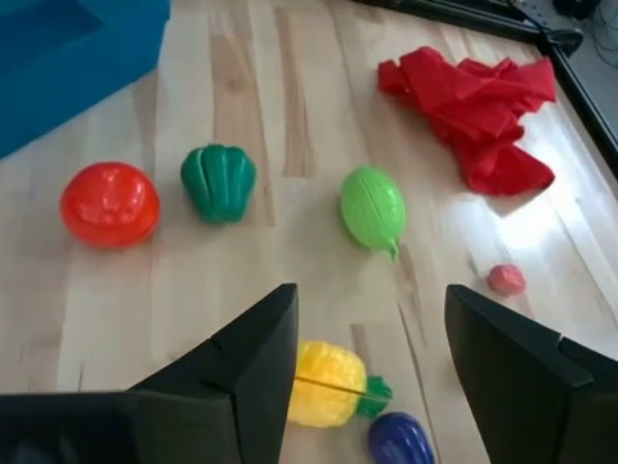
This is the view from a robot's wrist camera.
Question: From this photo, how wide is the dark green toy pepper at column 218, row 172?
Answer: 1.9 in

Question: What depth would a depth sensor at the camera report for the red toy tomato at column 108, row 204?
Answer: 9.7 in

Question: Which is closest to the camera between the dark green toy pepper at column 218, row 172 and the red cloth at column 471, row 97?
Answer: the dark green toy pepper

